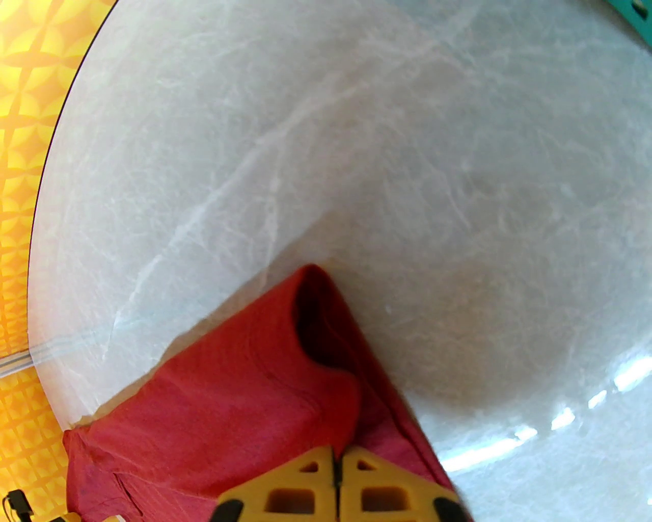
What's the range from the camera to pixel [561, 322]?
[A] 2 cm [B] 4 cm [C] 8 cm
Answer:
C
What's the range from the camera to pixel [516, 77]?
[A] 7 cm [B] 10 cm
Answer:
A
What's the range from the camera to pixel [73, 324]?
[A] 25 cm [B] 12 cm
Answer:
A
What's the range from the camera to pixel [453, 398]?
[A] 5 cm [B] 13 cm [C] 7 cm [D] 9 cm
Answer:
D
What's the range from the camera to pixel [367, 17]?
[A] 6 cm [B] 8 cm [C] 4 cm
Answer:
B
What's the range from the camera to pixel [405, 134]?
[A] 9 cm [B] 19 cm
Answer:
A
